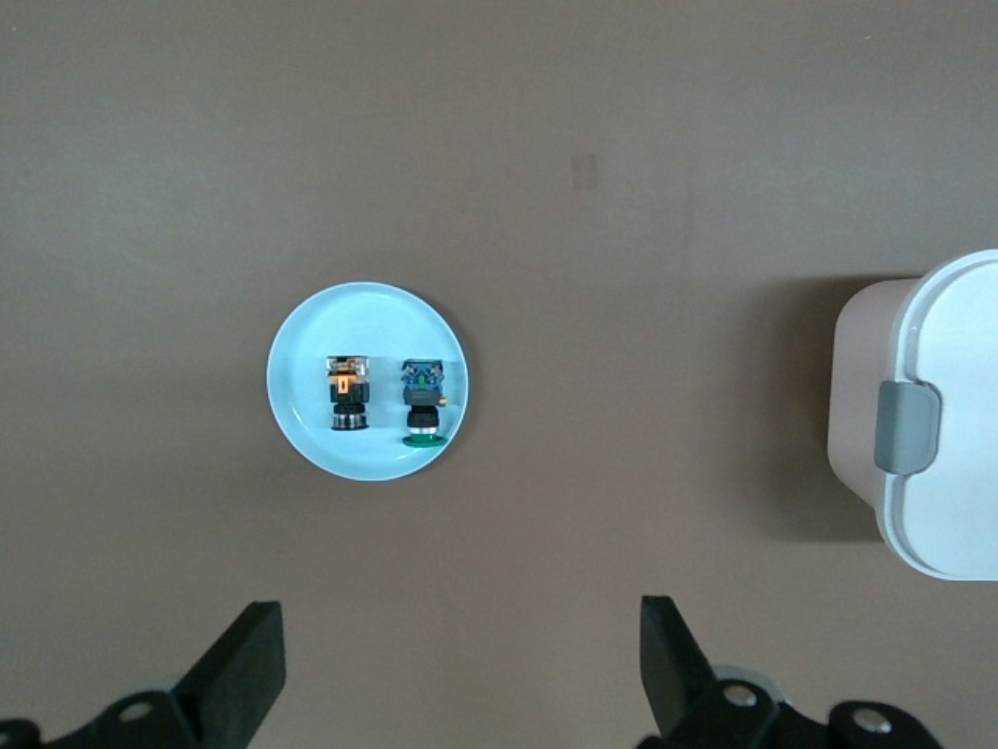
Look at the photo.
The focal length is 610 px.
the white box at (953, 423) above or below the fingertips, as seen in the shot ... above
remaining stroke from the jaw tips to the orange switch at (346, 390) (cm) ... 37.1
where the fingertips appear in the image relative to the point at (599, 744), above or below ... above
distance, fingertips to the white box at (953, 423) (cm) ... 40.4
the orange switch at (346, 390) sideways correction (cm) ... left 12.9
